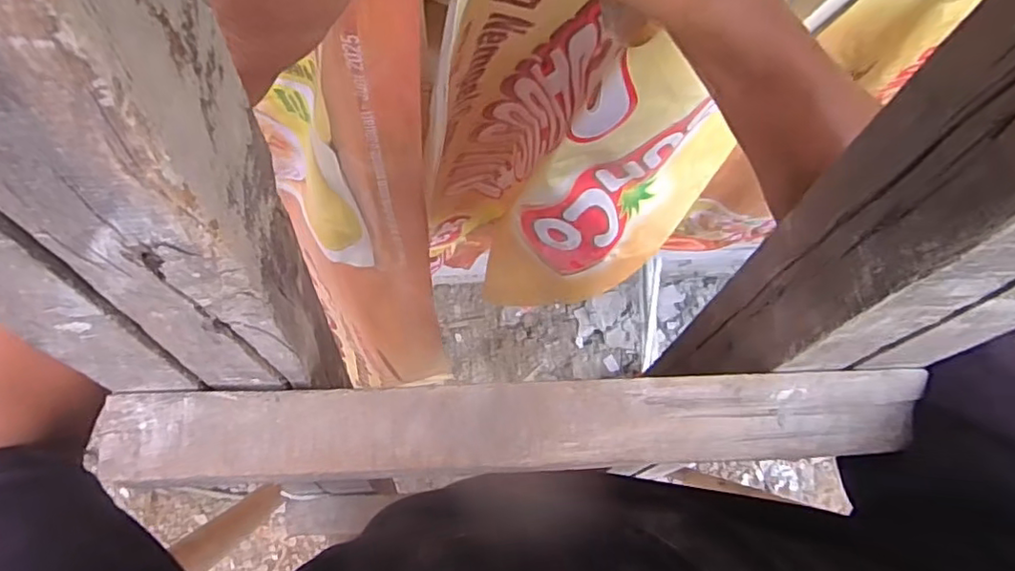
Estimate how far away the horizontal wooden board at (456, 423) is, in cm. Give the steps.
Endpoints: (90, 444), (911, 412)
Physical size ≈ 38.2 cm
Size in the image = √((911 - 90)² + (444 - 412)²) = 822 px
Focal length ≈ 600 px
Distance from the camera = focal length × physical size / size in the image = 600 × 38.2 / 822 = 27.9 cm
